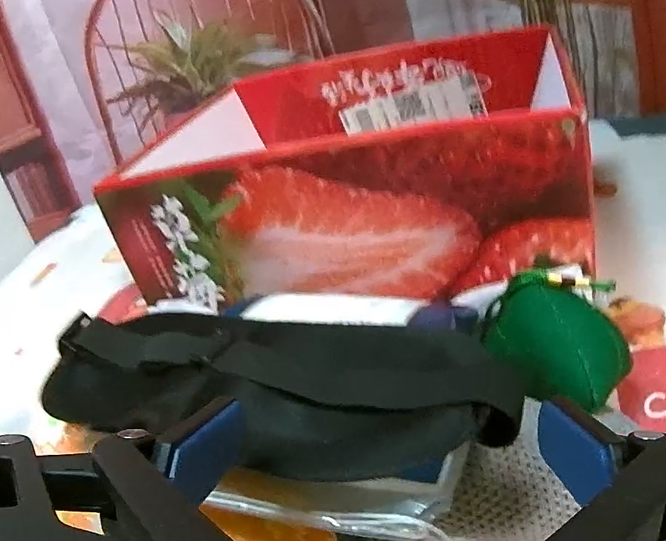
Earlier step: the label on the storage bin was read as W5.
please estimate depth for the red strawberry box at pixel column 357, row 212 30.2 centimetres
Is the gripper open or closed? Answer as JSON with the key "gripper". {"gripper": "open"}
Work out how far the surface at column 454, row 251 is from the camera's viewpoint. 29.8 centimetres
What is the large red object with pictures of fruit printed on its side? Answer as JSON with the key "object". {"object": "box"}
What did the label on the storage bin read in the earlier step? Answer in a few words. It read W5.
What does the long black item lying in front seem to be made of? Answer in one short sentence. It seems to be made of fabric.
